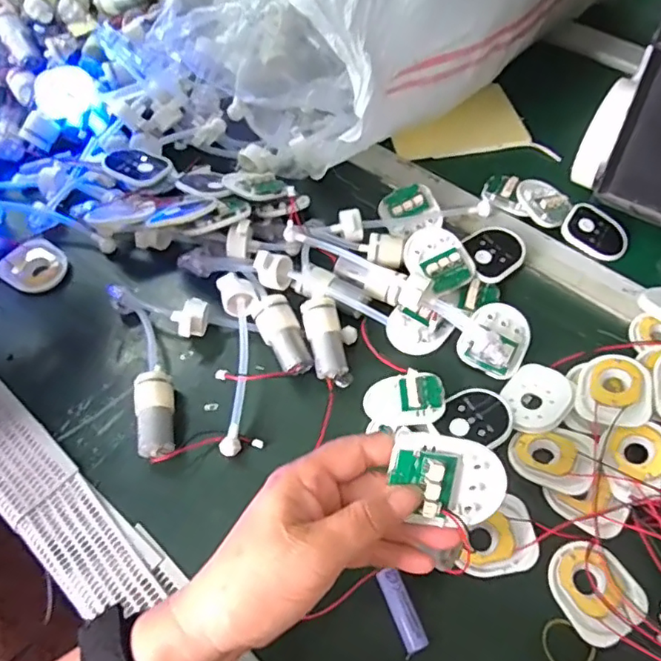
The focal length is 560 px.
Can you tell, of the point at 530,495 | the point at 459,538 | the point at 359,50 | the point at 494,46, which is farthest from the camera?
the point at 494,46

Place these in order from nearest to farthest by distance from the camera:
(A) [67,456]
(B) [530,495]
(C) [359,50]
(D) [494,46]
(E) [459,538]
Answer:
(E) [459,538] < (B) [530,495] < (A) [67,456] < (C) [359,50] < (D) [494,46]

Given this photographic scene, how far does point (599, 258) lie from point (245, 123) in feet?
1.179

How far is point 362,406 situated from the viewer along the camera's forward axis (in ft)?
1.355

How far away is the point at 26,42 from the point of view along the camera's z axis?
0.619 m

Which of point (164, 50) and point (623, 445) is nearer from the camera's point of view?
point (623, 445)

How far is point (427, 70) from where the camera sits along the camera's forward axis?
1.654ft

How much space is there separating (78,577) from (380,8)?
1.570 feet

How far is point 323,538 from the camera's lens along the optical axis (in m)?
0.247

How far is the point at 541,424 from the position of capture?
1.261 feet

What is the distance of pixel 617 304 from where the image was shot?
1.443 feet

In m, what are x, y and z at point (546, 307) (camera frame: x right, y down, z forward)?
(0.177, -0.019, 0.449)

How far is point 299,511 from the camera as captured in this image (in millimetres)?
258

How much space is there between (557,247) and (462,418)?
193mm

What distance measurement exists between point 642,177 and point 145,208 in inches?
16.80

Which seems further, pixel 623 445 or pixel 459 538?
pixel 623 445

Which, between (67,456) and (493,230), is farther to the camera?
(493,230)

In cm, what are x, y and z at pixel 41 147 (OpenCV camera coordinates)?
(-28.4, -18.0, 58.1)

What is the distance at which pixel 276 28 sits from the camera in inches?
21.86

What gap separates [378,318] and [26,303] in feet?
0.980

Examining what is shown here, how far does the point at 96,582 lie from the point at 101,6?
57.7 centimetres

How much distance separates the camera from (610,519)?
353mm

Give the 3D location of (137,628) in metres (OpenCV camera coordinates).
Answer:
(-0.087, 0.134, 0.253)
